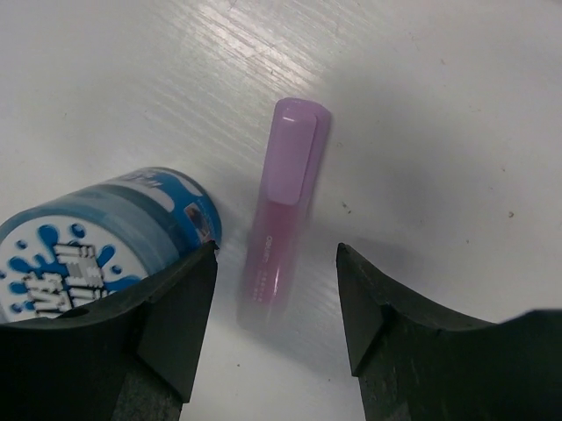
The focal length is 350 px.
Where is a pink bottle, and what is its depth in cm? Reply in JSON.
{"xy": [301, 122], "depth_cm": 14.6}
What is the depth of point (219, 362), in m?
0.201
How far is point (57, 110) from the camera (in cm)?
16.7
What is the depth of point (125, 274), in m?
0.110
